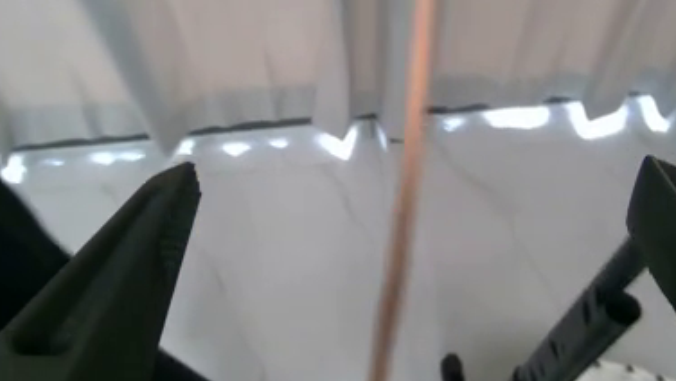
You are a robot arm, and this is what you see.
<question>Give me the range from the camera to point (155, 119). Report lengths in inches. No need to be exact.</question>
<answer>52 in, roughly.</answer>
<question>For this image, is point (585, 344) less than 8.6 in away from the camera? Yes or no?</question>
<answer>no</answer>
<question>So how far away from us is point (524, 322) in this picture? Report lengths in inches. No need to be exact.</question>
<answer>Somewhere near 45 in.</answer>
<question>Which one's further back, point (371, 90) or point (642, 349)?</question>
<answer>Probably point (371, 90).</answer>
<question>Is the camera more than 100 in away from point (464, 292)? Yes or no?</question>
<answer>no</answer>
<question>How far into the scene is point (8, 6), counting from the camera? Report lengths in inches. No need to be exact.</question>
<answer>It's roughly 42 in from the lens.</answer>
